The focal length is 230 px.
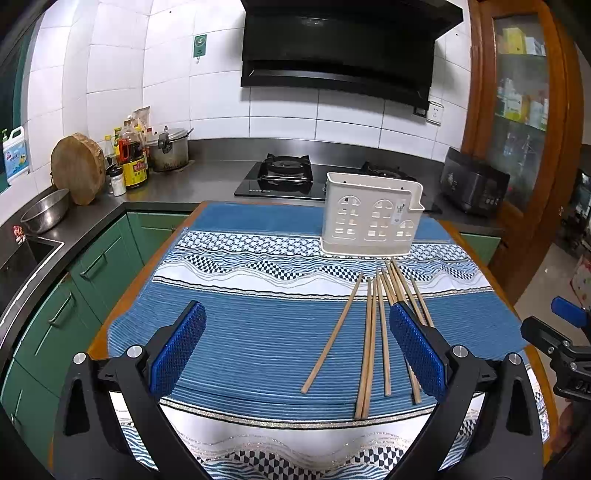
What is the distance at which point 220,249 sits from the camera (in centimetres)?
42.2

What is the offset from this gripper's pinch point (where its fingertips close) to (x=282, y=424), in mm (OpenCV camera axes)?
(-16, 161, 50)

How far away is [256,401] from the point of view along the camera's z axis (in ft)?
0.655

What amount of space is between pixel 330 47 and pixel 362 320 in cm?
103.2

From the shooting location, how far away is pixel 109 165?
65.6cm

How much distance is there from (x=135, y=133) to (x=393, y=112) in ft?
3.975

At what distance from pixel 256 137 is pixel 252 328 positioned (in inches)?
38.53

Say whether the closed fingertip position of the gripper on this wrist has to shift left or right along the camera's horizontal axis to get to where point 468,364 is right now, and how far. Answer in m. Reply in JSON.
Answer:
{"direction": "right", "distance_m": 0.060}

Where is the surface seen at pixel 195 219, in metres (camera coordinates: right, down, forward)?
(-0.257, -0.050, 0.534)

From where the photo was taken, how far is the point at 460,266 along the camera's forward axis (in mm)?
415

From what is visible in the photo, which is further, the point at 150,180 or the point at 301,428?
the point at 150,180

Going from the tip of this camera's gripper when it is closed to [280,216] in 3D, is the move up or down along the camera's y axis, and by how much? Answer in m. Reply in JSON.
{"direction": "up", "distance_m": 0.091}

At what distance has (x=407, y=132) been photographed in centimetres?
99.0

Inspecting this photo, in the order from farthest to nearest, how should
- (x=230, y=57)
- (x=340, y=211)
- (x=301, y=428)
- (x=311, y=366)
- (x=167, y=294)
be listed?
(x=230, y=57) > (x=340, y=211) > (x=167, y=294) > (x=311, y=366) > (x=301, y=428)

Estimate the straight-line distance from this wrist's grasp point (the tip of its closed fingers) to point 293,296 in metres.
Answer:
0.215

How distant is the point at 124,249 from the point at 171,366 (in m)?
0.875

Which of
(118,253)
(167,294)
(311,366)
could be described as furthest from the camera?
(118,253)

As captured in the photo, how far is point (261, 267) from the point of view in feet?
1.284

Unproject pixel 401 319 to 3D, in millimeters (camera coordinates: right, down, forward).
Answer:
(49, 38, 94)

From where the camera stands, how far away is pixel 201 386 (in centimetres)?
20.4

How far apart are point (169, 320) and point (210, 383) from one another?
0.117 meters

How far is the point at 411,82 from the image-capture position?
0.797 meters

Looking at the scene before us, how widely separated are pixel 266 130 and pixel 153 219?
26.72 inches

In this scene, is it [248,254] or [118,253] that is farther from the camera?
[118,253]

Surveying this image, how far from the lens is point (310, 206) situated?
0.624 metres

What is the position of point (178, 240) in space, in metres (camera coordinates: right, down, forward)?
(-0.257, 0.004, 0.442)
